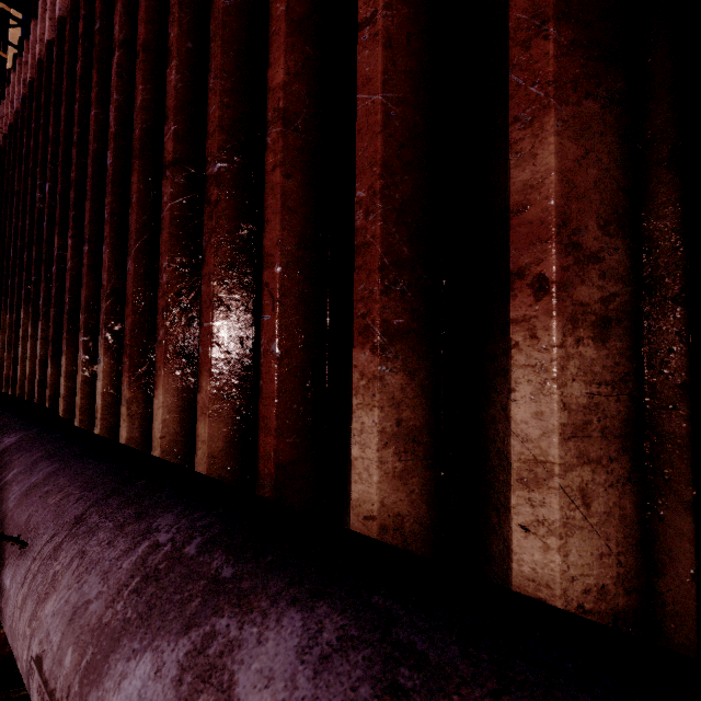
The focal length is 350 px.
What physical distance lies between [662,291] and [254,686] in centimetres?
111

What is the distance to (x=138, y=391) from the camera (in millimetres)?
2352

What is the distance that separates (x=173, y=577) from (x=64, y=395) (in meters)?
3.44

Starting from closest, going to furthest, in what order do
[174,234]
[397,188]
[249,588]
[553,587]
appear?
[249,588]
[553,587]
[397,188]
[174,234]

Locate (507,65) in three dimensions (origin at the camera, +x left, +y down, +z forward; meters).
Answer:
(-0.41, -0.75, 0.92)

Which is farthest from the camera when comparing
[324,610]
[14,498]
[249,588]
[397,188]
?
[14,498]

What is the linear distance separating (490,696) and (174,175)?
2541 millimetres

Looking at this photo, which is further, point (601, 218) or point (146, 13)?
point (146, 13)

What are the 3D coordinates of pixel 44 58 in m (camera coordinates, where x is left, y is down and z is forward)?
(3.87, -3.69, 4.43)

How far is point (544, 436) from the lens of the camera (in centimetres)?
83

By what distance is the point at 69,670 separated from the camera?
27.3 inches

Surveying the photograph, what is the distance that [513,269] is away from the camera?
0.89m

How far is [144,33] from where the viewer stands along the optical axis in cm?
246

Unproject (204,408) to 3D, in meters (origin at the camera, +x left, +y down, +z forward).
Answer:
(0.73, 0.29, 1.75)

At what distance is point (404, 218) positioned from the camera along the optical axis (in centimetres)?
115

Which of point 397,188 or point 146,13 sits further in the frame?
point 146,13

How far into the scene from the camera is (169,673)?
57 centimetres

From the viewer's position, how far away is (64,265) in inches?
143

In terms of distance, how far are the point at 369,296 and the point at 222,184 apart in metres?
1.16

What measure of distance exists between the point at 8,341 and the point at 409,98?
6.59 metres

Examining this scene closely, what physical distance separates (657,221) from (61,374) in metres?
4.29

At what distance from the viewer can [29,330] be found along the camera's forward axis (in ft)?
14.0

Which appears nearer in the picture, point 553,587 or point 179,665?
point 179,665
